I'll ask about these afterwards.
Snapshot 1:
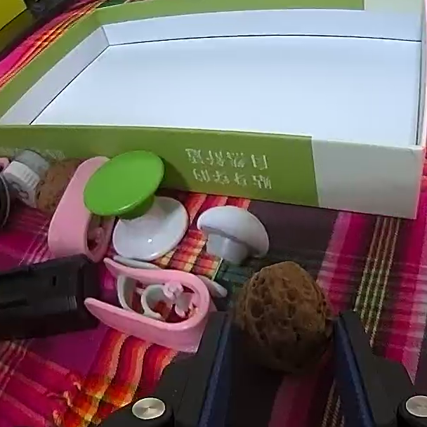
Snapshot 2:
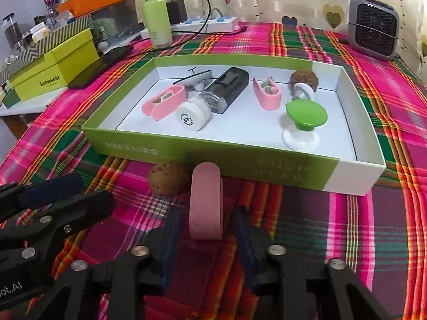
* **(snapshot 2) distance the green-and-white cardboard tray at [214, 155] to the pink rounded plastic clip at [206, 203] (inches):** 1.4
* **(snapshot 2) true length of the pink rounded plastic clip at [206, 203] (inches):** 1.9
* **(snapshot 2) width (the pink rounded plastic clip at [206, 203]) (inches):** 0.7
